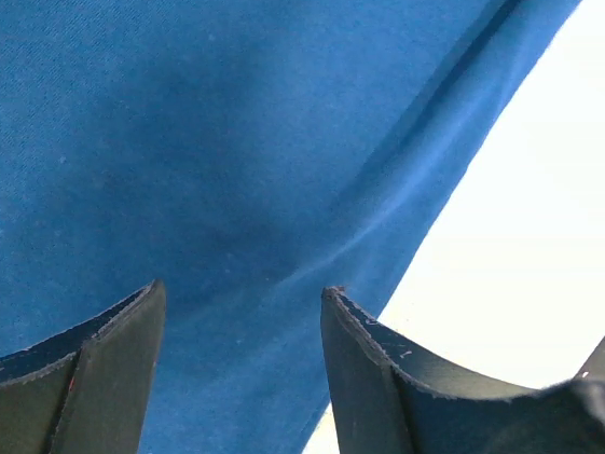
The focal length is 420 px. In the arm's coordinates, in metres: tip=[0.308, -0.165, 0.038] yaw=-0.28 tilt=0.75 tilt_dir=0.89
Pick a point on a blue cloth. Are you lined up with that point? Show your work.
Blue cloth: at (256, 146)
Where the gripper would land, going straight down: (220, 273)
Gap right in the picture ≈ 0.016 m
Gap up in the picture ≈ 0.052 m
Picture right, in the arm's axes = (cos(yaw), sin(yaw)) = (cos(-0.28), sin(-0.28)) = (0.961, -0.276)
Picture up, in the arm's axes = (-sin(yaw), cos(yaw)) = (0.276, 0.961)
Move = gap right × picture right + gap up × picture up = 0.016 × (0.961, -0.276) + 0.052 × (0.276, 0.961) = (0.030, 0.046) m
New position = tip + move = (0.308, -0.165) + (0.030, 0.046) = (0.338, -0.119) m
Distance to move = √(0.030² + 0.046²) = 0.055 m
Lined up (within 0.02 m)? 0.055 ≥ 0.02, so no
